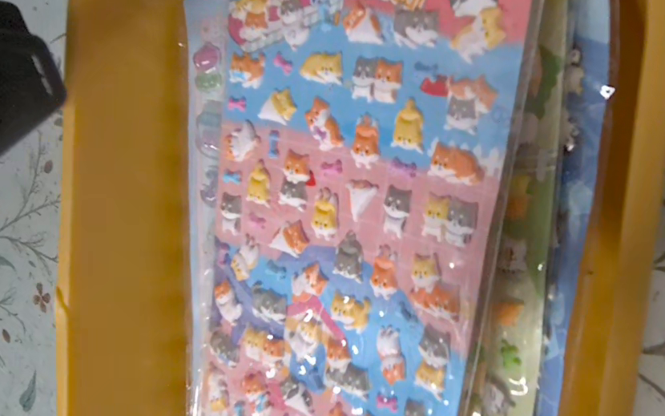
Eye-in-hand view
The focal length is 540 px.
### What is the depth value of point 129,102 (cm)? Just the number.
18.2

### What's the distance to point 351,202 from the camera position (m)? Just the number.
0.144

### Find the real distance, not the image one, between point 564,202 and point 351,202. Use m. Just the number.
0.055

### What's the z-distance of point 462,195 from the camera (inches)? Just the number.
4.9

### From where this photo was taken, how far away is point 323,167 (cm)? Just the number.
14.9

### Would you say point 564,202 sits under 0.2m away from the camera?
yes

